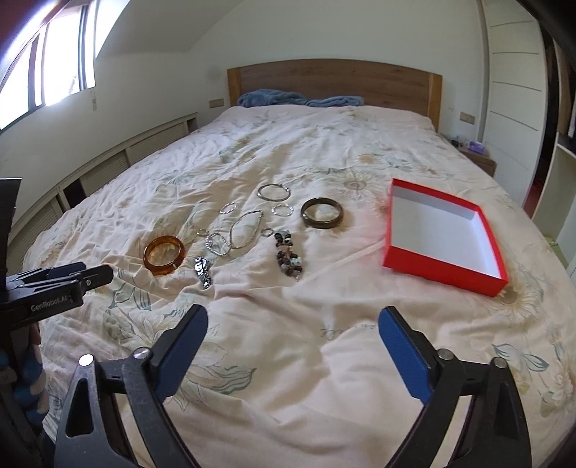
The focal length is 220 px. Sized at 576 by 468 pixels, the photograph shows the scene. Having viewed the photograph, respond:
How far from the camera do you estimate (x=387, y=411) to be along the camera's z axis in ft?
0.447

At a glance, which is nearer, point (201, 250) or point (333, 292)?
point (333, 292)

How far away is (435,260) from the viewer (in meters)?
0.234

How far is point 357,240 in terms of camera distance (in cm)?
33.1

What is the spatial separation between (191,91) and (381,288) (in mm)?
2388

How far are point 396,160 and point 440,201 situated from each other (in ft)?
0.948

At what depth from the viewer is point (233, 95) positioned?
1643 mm

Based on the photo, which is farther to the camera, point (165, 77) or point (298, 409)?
point (165, 77)

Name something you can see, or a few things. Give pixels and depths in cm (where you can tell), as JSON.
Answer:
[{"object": "empty red box", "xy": [444, 235], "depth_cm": 32.3}, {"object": "dark brown bangle", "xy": [322, 213]}, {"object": "silver watch", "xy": [202, 270], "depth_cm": 29.9}, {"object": "bead bracelet", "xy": [288, 256]}, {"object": "amber bangle", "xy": [165, 255]}, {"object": "wooden headboard", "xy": [334, 84], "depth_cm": 143.0}]

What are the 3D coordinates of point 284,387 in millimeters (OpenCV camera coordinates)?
(-8, 128, 172)

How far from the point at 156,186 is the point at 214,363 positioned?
517 mm

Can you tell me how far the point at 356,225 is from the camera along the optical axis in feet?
1.178

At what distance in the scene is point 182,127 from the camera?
174.9 cm

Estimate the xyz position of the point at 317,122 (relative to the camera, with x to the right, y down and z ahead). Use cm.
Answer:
(12.8, -65.2, 104.4)

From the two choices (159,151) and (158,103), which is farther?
(158,103)

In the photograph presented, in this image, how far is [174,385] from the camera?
0.208 ft

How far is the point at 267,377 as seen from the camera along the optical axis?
0.584 ft

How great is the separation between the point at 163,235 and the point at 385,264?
1.198ft
